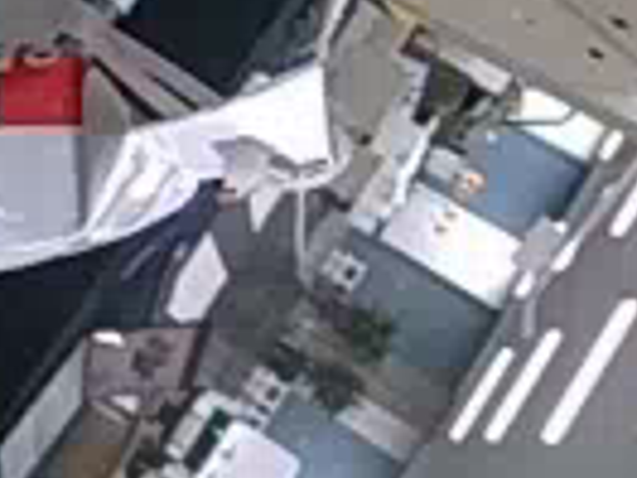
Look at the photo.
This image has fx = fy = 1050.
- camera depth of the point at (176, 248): 1.780 metres.
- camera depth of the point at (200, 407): 7.161 metres.
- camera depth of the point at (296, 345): 6.248 metres.
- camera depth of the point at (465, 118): 5.476 metres.
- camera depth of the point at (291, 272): 6.216 metres.
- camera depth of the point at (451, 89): 5.449 metres.
